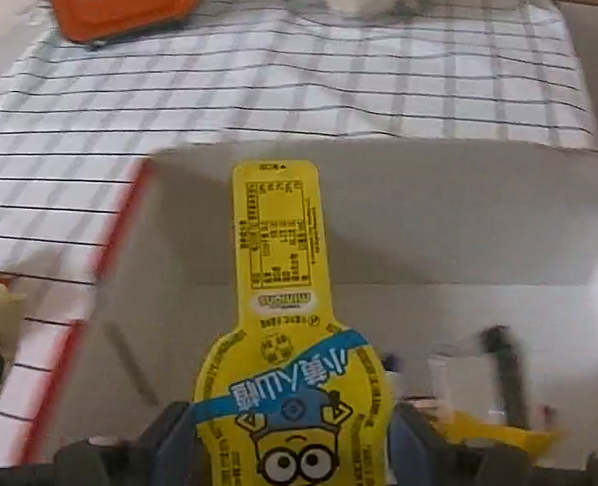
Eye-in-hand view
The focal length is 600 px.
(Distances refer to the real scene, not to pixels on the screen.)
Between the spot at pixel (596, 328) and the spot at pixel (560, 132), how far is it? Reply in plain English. I get 21.6 cm.
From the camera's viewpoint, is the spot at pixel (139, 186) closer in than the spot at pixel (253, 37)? yes
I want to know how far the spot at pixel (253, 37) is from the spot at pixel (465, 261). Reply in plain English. roughly 41.8 cm
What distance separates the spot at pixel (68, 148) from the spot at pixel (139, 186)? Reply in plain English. About 27.0 cm, straight-line.
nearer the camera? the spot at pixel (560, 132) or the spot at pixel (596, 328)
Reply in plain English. It looks like the spot at pixel (596, 328) is nearer.
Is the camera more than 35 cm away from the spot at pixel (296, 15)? yes
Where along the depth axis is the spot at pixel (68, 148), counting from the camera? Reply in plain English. The camera is 55.1 cm from the spot at pixel (68, 148).
